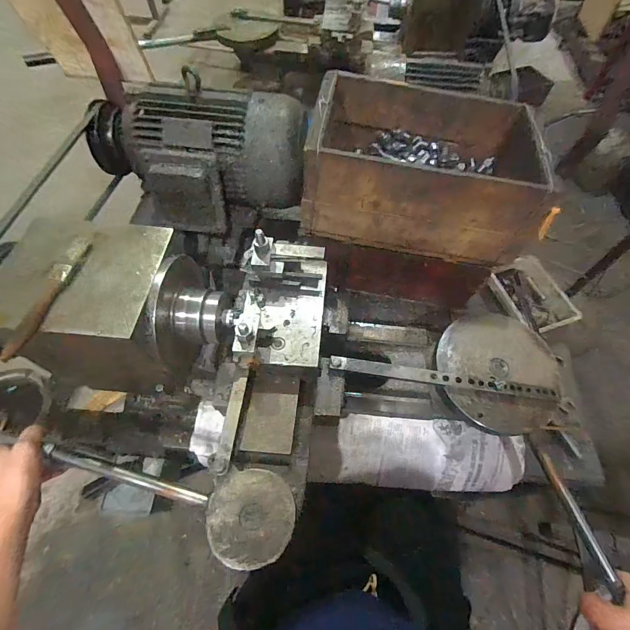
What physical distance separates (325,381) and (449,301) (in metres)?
0.357

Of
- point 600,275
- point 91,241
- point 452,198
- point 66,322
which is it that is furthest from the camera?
point 600,275

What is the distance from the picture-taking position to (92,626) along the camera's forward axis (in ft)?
3.405

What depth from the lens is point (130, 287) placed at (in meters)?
0.416

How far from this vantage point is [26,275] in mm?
410

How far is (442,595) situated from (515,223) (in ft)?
2.011

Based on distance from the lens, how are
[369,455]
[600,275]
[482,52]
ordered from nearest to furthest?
[369,455], [482,52], [600,275]

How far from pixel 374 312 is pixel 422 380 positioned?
0.842ft

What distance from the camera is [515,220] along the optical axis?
0.532m

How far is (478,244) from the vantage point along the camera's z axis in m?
0.559

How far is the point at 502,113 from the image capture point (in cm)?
61.5

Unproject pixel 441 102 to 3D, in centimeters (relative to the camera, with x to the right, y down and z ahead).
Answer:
(22.4, -37.4, 61.9)

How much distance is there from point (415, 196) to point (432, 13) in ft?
2.687

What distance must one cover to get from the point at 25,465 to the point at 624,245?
1.930 meters

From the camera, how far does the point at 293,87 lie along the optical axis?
3.741 feet

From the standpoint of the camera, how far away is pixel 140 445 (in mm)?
639

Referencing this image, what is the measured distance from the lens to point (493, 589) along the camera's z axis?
108.3 centimetres

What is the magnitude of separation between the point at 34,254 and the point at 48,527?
3.904ft

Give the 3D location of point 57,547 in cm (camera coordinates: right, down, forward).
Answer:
(-81.9, 74.4, 114.3)

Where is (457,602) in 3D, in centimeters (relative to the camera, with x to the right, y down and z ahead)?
(23.1, 46.5, 54.3)

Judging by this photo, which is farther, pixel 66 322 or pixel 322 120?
pixel 322 120

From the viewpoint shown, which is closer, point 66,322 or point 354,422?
point 66,322
